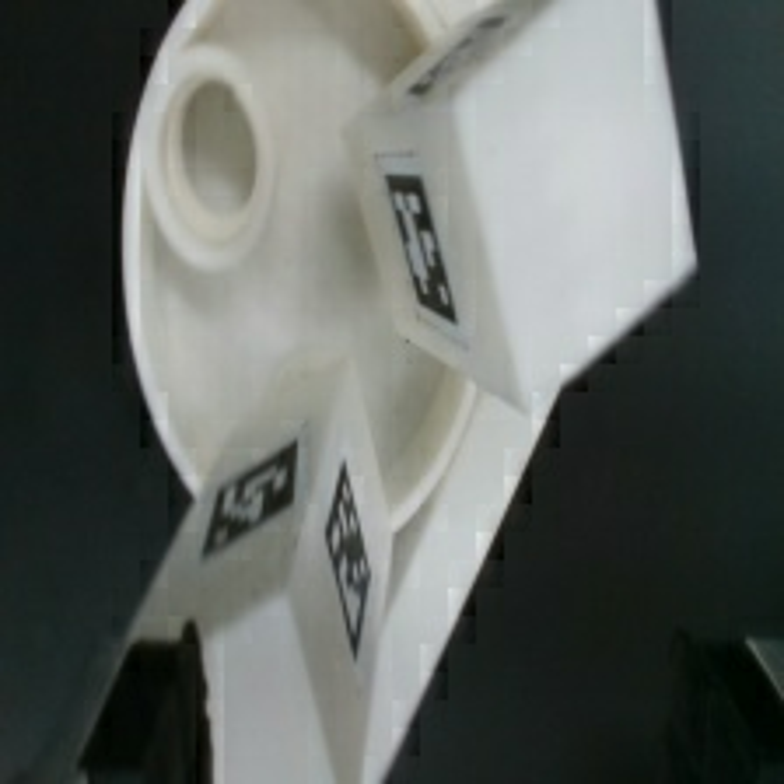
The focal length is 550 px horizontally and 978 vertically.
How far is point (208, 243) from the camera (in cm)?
15.0
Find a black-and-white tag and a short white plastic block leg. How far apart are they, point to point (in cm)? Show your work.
Black-and-white tag: at (250, 498), depth ~ 12.2 cm
Short white plastic block leg: at (523, 194), depth ~ 9.5 cm
Gap across the image ~ 6.3 cm
Depth gap = 12.2 - 9.5 = 2.7 cm
Total distance = sqrt(gap across the image**2 + depth gap**2) = sqrt(6.3**2 + 2.7**2) = 6.9 cm
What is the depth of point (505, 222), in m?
0.10
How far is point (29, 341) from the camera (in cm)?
17.1
